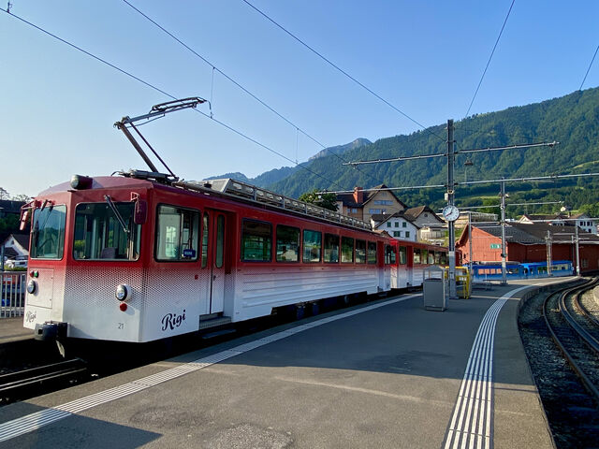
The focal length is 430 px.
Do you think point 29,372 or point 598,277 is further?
point 598,277

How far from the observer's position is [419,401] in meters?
4.92

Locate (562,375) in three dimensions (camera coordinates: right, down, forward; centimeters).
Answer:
(505, 291, 828)

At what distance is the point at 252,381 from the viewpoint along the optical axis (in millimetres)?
5570

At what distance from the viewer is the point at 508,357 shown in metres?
7.16

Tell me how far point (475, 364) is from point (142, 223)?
551cm

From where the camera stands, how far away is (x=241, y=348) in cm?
746

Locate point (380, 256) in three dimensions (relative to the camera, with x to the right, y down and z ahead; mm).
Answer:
(3416, 1362, 18156)

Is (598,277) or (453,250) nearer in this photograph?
(453,250)

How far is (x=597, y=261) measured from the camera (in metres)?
65.8

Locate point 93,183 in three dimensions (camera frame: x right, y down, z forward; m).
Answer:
(-3.24, -0.64, 6.76)

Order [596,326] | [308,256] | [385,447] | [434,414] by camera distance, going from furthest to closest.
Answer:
[596,326] > [308,256] > [434,414] > [385,447]

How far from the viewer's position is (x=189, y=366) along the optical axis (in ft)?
20.5

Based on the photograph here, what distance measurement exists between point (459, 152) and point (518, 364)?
445 inches

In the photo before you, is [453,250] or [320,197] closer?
[453,250]

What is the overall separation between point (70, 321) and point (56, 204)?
191 centimetres

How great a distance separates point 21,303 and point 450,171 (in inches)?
588

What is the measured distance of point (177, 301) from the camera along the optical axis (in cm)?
682

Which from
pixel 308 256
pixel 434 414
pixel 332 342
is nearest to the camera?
pixel 434 414

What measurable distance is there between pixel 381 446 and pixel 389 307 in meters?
11.3

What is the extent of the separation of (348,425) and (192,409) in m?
1.66

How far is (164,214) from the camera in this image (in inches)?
264

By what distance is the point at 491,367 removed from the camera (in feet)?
21.5
